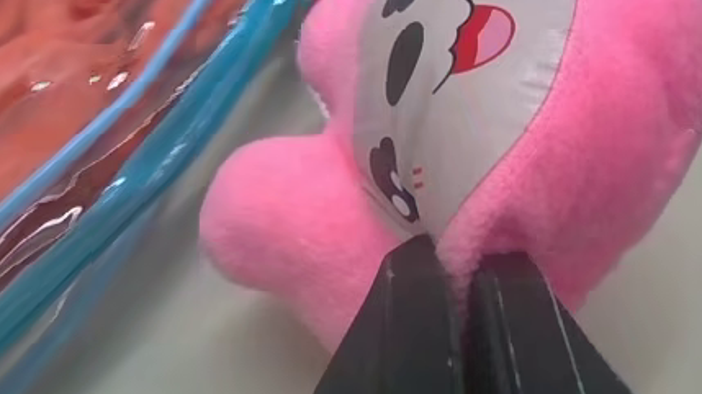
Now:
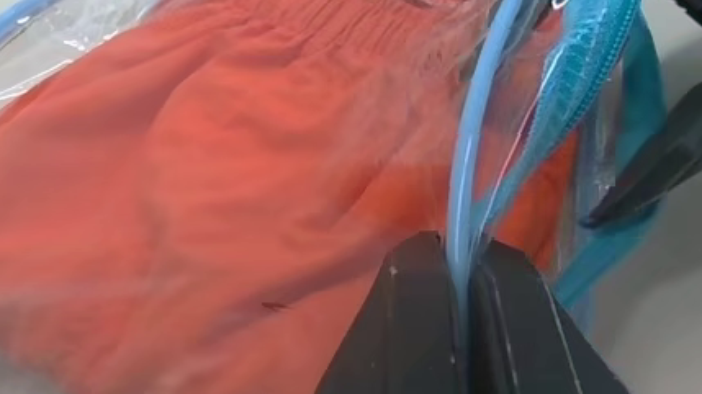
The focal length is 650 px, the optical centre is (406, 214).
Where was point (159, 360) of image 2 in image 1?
out of view
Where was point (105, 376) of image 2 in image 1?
out of view
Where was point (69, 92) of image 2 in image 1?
out of view
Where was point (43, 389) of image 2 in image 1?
out of view
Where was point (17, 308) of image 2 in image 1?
out of view
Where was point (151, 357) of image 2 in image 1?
out of view
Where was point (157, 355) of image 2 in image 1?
out of view
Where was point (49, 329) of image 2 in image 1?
out of view
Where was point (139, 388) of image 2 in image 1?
out of view
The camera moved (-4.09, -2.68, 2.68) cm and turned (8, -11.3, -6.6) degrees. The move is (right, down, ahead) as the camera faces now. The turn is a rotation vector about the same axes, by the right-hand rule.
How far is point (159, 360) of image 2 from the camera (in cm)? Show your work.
Same point in image 1: out of view, so can't triangulate
Depth by eye ≈ 12.7 cm
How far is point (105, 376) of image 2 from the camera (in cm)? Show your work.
Same point in image 1: out of view, so can't triangulate
Depth by eye ≈ 13.3 cm
